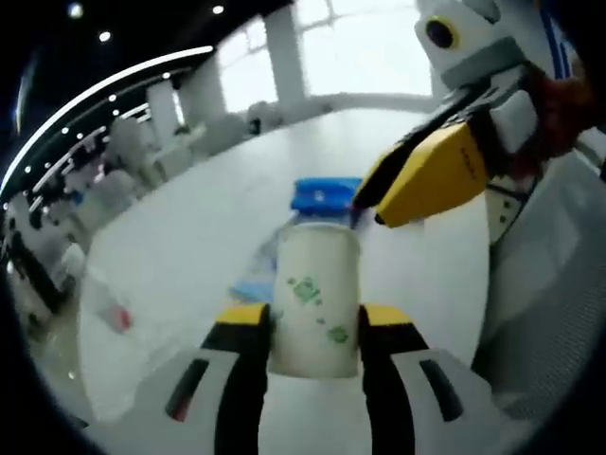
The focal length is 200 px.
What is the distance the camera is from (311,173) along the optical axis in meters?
0.54

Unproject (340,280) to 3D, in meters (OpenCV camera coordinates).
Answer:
(0.015, 0.030, 0.102)

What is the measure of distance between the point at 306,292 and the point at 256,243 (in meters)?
0.26

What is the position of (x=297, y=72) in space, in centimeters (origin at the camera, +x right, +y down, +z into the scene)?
(-18.8, -212.9, 228.6)

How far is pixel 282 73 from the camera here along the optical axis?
2.40 meters

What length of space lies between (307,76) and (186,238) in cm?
280.2

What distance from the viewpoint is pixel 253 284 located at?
0.807 ft

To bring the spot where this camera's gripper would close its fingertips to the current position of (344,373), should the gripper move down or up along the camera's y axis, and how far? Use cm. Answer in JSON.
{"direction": "down", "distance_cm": 2.1}

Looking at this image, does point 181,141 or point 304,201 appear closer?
point 304,201

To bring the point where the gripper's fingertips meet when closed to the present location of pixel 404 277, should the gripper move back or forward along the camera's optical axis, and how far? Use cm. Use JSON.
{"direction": "forward", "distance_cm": 11.4}

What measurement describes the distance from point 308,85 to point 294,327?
2.99 meters

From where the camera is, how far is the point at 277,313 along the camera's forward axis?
9.7cm

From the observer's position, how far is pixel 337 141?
2.610ft

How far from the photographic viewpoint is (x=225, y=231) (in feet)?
1.25

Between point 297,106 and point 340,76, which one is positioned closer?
point 297,106

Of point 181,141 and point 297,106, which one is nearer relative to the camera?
point 297,106

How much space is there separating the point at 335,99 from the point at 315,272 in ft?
8.99

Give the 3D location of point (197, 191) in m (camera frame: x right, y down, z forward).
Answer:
(-0.382, -0.103, 0.596)

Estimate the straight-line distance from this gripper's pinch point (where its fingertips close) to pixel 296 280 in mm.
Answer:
32

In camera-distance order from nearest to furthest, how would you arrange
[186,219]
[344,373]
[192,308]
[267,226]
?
[344,373] < [192,308] < [267,226] < [186,219]

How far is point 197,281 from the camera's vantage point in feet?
0.92

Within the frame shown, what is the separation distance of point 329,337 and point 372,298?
16.0 centimetres

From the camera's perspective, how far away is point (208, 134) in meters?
1.83

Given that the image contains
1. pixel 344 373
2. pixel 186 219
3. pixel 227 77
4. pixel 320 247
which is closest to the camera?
pixel 344 373

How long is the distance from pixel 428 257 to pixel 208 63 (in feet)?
17.35

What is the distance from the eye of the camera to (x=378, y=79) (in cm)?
179.7

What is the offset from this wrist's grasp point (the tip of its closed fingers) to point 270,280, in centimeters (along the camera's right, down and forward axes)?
(-5.1, 2.5, 13.0)
